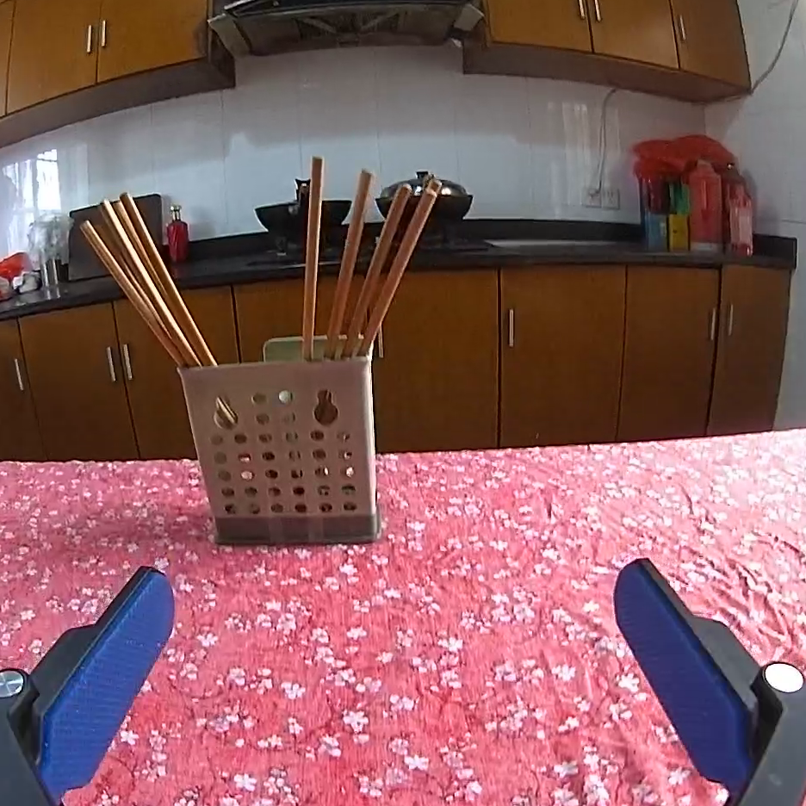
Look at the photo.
Operator: How broad is the utensil holder at x=283, y=433, in centimetres? Roughly is fine. Use a full sentence.
Robot: The real width of the utensil holder at x=283, y=433 is roughly 13cm.
Operator: Depth-wise, which is further back, the bamboo chopstick at x=403, y=195 or the utensil holder at x=283, y=433? Use a full sentence.
Robot: Ranking the bamboo chopstick at x=403, y=195 and the utensil holder at x=283, y=433 by depth, the farther comes out as the utensil holder.
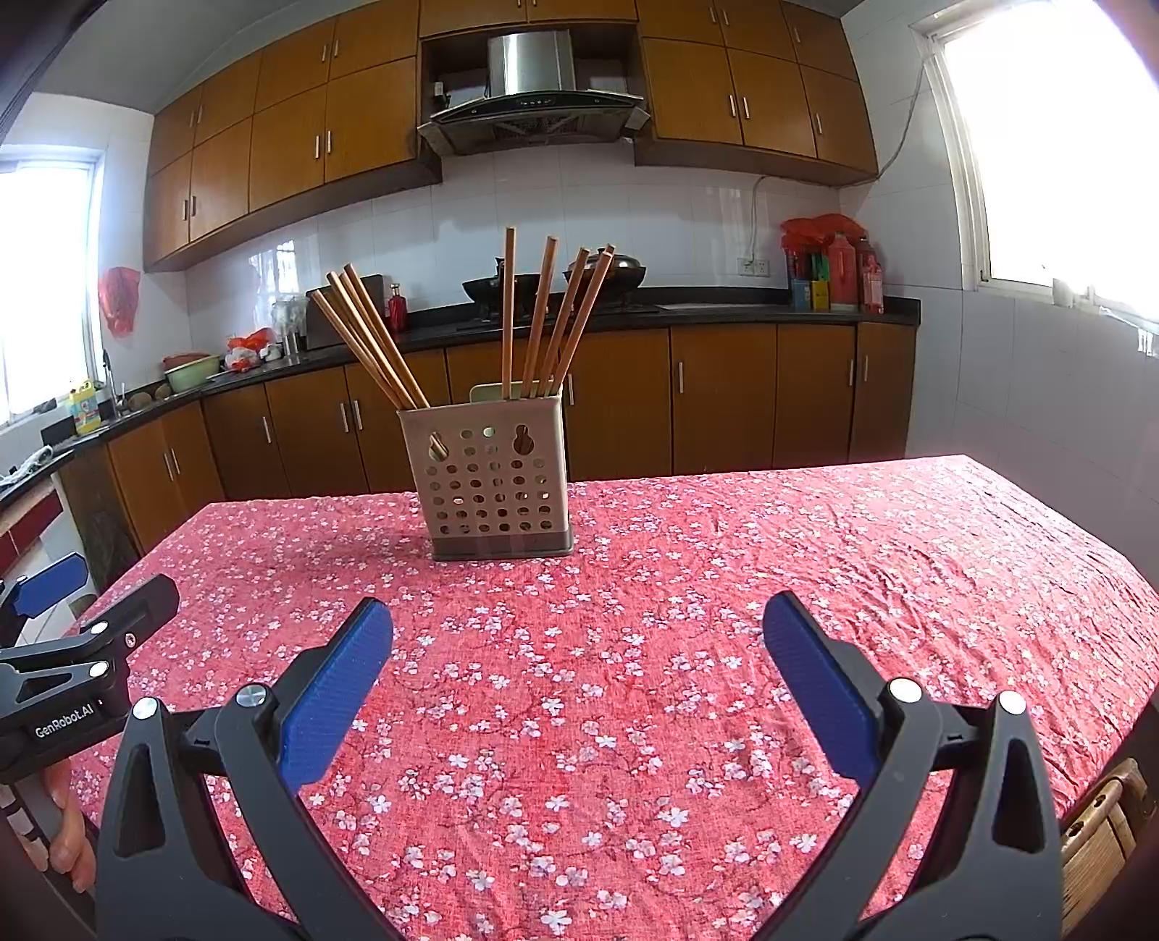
Operator: Depth-wise, which is further back, the utensil holder at x=492, y=498 or the bamboo chopstick at x=569, y=295? Use a full sentence.
Robot: Ranking the utensil holder at x=492, y=498 and the bamboo chopstick at x=569, y=295 by depth, the farther comes out as the utensil holder.
